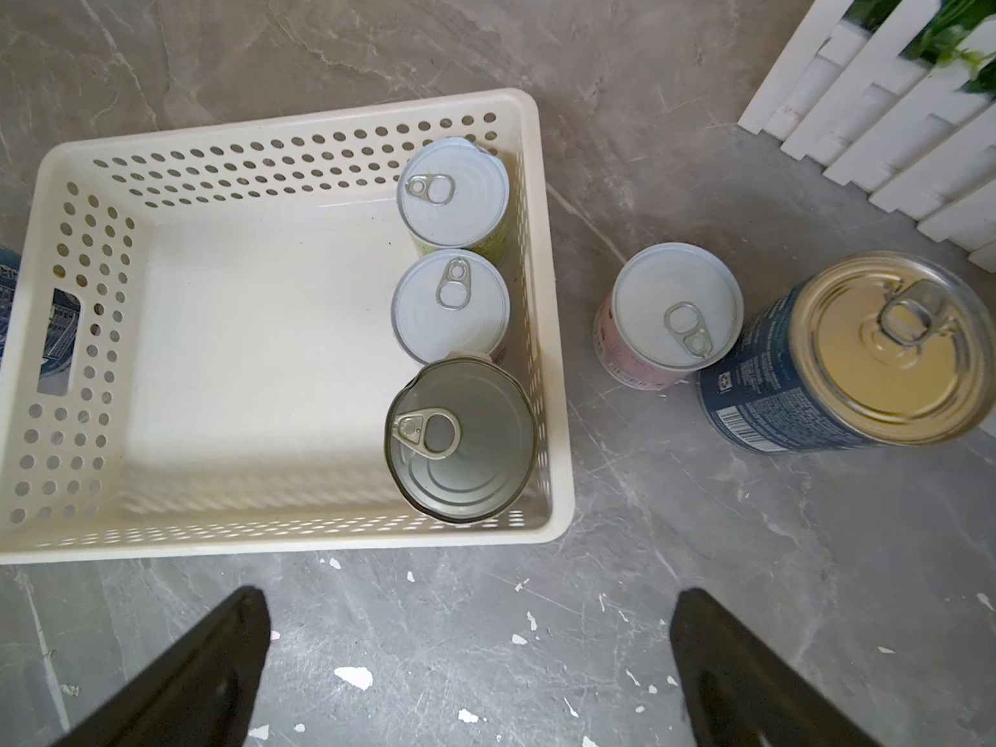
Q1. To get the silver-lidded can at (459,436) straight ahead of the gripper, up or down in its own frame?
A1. Go down.

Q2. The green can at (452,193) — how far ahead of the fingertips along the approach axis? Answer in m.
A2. That'd be 0.241 metres.

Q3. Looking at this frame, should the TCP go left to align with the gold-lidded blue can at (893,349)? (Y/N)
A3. N

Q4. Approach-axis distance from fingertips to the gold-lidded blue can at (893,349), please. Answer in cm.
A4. I'd say 11.8 centimetres.

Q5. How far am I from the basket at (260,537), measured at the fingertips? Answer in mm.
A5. 183 millimetres from the fingertips.

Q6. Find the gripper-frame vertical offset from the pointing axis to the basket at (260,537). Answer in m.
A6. Move the gripper 0.098 metres down.

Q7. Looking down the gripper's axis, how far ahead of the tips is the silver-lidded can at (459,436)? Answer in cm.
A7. Close to 10.8 centimetres.

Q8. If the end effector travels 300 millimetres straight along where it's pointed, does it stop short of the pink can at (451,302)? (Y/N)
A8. N

